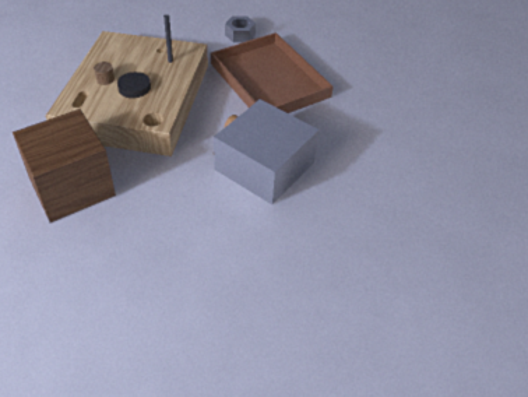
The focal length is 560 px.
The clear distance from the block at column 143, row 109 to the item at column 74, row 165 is 0.014 m.
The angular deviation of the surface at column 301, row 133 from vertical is 89 deg.
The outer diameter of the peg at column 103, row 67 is 0.018 m.
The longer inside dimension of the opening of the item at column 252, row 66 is 0.112 m.
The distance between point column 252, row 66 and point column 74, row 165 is 0.260 m.
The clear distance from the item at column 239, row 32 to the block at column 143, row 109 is 0.055 m.
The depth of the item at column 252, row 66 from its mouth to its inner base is 0.013 m.
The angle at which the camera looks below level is 50 deg.
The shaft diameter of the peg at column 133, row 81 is 0.033 m.
